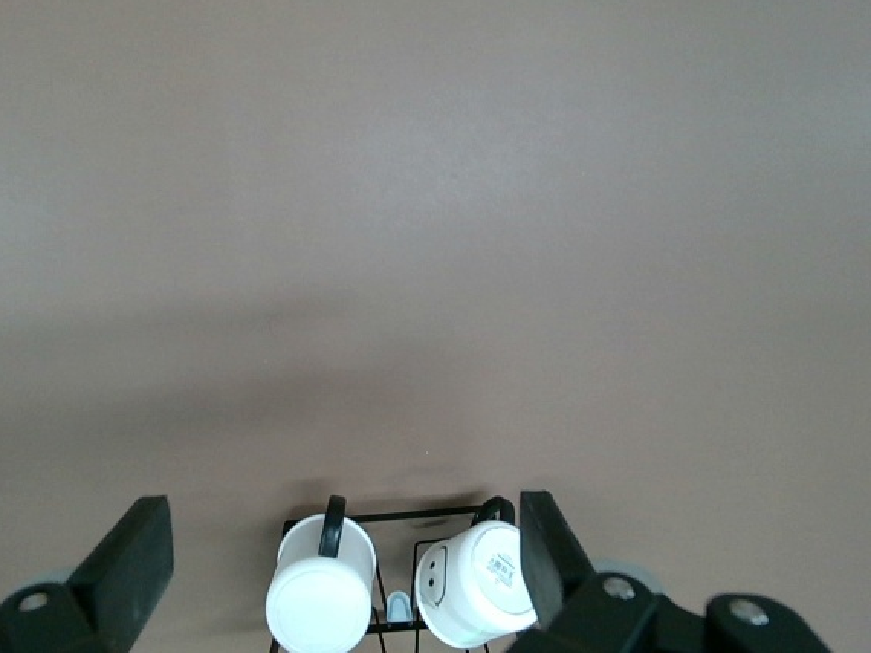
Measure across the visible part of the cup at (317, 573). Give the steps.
Real span ~ 8.0 cm
Endpoints: (277, 570), (371, 579)
Span in the image = sqrt((371 - 277)**2 + (579 - 570)**2) = 94 px
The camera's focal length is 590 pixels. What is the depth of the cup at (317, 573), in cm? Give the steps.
Depth = focal length * real span / span in the image = 590 * 8.0 / 94 = 50.2 cm
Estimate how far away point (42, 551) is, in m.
0.631
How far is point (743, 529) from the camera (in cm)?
65.1
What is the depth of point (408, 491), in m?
0.635
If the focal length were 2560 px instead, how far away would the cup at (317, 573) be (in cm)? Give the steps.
Depth = focal length * real span / span in the image = 2560 * 8.0 / 94 = 217.9 cm
